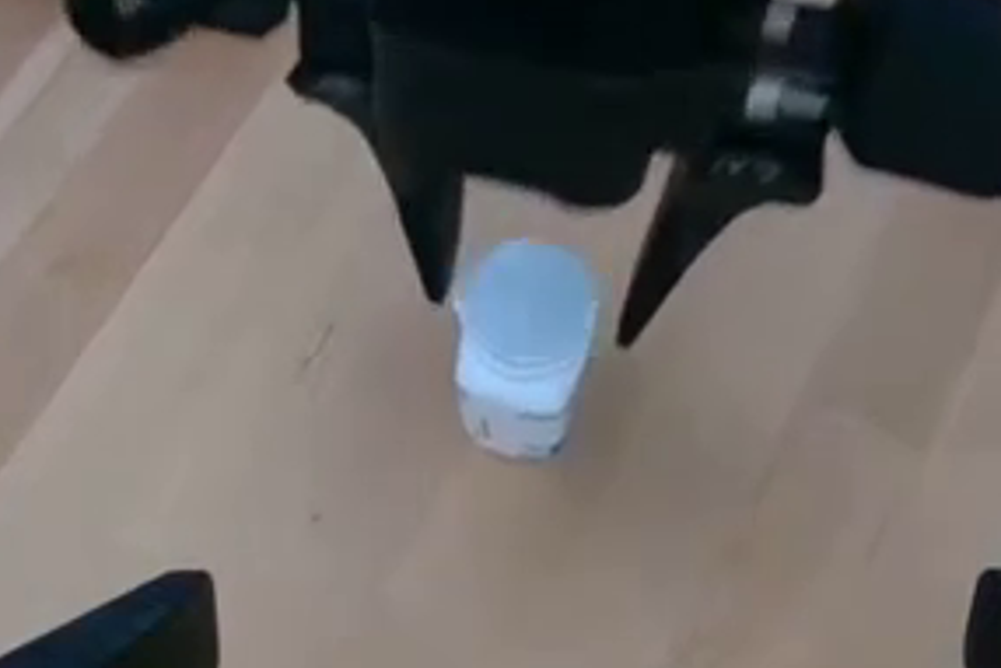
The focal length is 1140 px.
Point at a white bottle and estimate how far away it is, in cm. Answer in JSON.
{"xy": [526, 351], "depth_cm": 32.4}
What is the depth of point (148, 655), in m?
0.090
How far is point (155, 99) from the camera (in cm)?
44.7
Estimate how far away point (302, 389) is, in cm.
41.0
